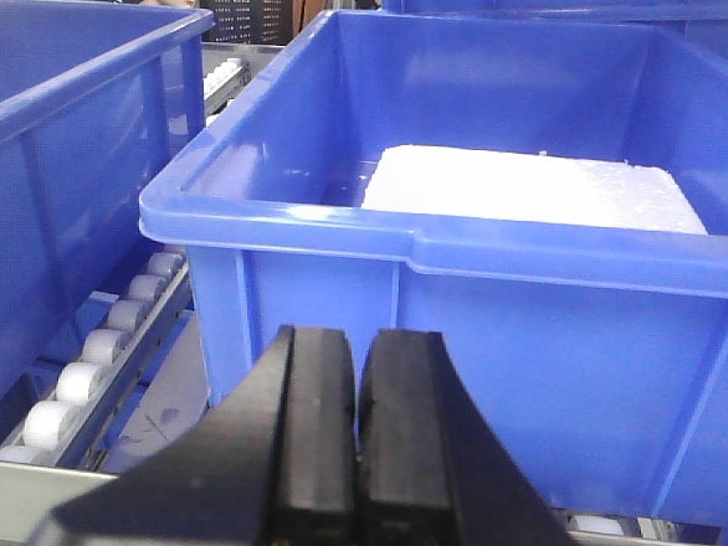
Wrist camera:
Input: Which of the white slab @ (529, 190) and the blue crate @ (481, 300) is at the front, depth-wise?
Output: The blue crate is in front.
Input: Pixel (311, 133) closer than 40 centimeters to the lens? (yes/no)
Output: No
Input: Between the blue crate @ (481, 300) and pixel (333, 130), how far is it?
Output: The distance is about 41.7 centimeters.
Input: What depth would a depth sensor at the camera report for pixel (333, 130)?
Output: The camera is 64.1 centimeters from pixel (333, 130).
Input: Estimate the real-world distance between the white slab @ (529, 190) and pixel (316, 200).
Output: Best guess: 19.5 centimeters.
Input: What depth would a depth sensor at the camera report for pixel (316, 200)?
Output: Pixel (316, 200) sits about 57.4 centimeters away.
Input: Depth reading at pixel (641, 147)?
Output: 60.4 centimeters, roughly.
